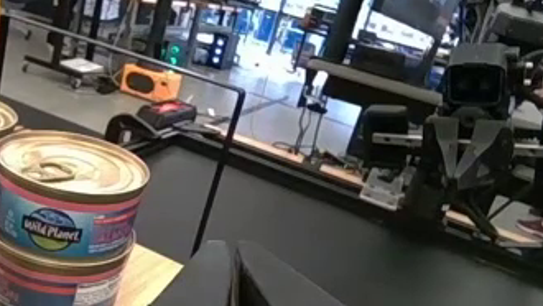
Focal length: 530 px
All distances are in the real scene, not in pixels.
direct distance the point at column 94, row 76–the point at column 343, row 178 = 3787 mm
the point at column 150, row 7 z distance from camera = 4462 mm
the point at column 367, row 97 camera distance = 1156 mm
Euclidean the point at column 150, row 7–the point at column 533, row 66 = 4261 mm
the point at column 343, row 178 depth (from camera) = 826 mm
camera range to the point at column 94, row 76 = 4219 mm
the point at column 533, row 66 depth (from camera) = 560 mm
